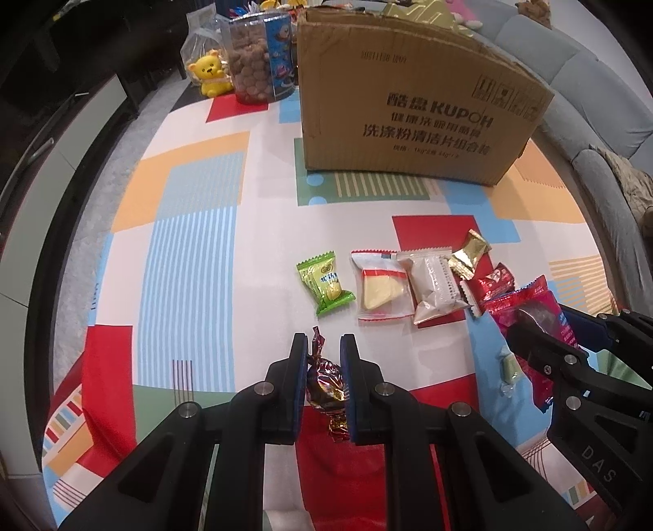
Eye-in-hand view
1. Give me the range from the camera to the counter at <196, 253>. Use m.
0.207
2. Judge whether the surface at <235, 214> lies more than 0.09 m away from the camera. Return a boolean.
true
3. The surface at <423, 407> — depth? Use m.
0.072
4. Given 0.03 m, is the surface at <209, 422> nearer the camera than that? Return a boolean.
false
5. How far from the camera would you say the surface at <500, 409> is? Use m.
0.154
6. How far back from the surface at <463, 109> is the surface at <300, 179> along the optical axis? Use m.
0.086
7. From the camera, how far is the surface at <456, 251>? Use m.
0.208
